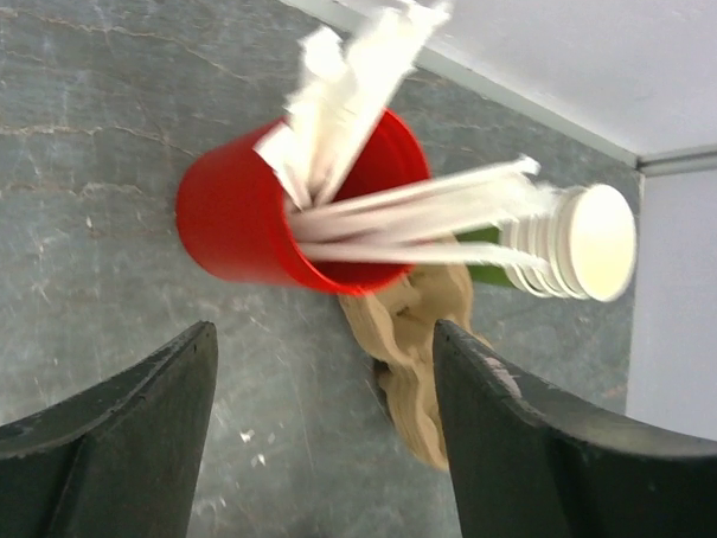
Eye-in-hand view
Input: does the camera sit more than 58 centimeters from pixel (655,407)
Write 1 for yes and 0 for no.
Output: 1
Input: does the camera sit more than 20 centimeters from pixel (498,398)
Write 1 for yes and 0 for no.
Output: 0
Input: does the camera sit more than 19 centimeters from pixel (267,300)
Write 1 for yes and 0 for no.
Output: 1
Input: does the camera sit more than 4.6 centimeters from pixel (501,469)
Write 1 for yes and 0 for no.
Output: 1
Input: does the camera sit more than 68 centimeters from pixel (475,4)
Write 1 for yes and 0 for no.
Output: 0
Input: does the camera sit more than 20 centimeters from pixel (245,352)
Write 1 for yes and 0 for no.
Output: 1
